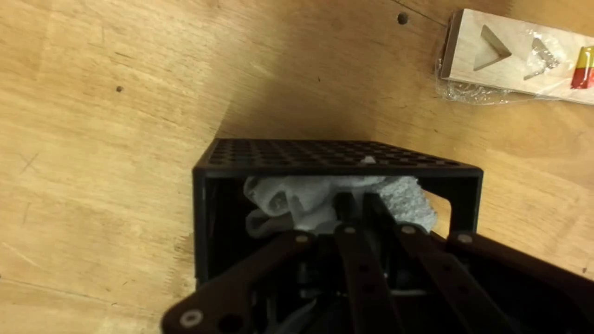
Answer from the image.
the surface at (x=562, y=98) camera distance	297mm.
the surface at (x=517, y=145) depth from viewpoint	317mm.
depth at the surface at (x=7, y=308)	262mm.
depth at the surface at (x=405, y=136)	295mm.
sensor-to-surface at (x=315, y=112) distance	277mm.
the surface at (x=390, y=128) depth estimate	291mm.
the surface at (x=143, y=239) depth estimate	271mm.
